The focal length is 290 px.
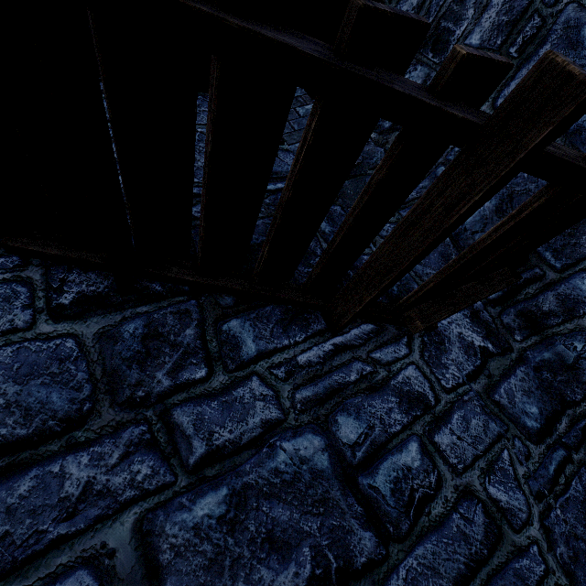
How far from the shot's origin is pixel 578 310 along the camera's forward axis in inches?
105

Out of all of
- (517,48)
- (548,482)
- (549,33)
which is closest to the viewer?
(548,482)

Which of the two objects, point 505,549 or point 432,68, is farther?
point 432,68

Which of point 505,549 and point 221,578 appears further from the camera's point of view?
point 505,549

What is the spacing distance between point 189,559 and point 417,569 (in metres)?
1.25

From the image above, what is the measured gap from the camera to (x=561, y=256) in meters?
2.67

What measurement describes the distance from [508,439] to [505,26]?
351cm

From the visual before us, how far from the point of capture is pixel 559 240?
265cm

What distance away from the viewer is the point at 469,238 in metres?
3.22

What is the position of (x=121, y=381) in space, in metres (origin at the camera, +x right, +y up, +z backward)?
(-0.97, -0.50, -1.66)

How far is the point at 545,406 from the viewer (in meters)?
2.57

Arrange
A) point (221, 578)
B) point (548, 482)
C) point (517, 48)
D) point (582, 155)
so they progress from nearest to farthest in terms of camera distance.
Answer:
point (582, 155), point (221, 578), point (548, 482), point (517, 48)

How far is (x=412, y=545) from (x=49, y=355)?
7.61ft

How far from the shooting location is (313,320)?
7.47ft

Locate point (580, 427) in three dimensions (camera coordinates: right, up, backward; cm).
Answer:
(251, -117, -256)

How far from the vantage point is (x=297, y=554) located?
1.51 meters

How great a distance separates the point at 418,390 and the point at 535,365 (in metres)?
1.42

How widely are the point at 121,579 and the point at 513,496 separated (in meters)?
2.42

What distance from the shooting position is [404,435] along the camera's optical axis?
202 cm

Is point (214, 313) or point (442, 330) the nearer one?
point (214, 313)

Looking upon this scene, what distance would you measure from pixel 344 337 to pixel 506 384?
1556 millimetres

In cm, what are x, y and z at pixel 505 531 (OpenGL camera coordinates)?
(138, -155, -190)

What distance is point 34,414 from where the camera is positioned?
1.47m
